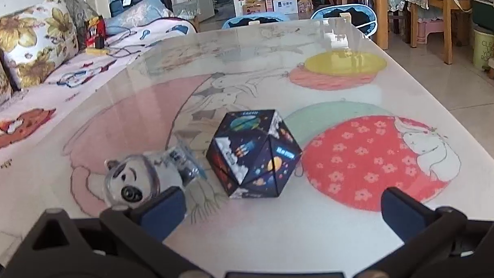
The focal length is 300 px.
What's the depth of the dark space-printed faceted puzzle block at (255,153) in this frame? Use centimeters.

18.4 centimeters

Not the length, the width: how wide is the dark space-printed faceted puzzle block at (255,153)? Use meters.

0.066 meters

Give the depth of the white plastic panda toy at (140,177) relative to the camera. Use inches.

6.8 inches

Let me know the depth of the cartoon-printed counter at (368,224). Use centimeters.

17.4 centimeters

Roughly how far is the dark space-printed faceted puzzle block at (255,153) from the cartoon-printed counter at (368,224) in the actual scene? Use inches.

3.2 inches

